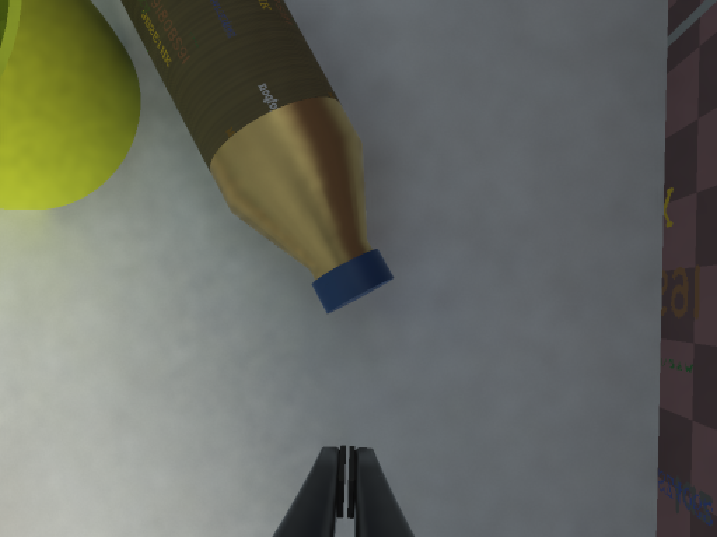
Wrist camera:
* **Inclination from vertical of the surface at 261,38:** 62 deg
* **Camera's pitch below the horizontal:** 85 deg
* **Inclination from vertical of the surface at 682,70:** 0 deg
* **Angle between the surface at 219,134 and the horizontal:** 34 deg
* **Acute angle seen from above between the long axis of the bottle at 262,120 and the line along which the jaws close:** 60 deg
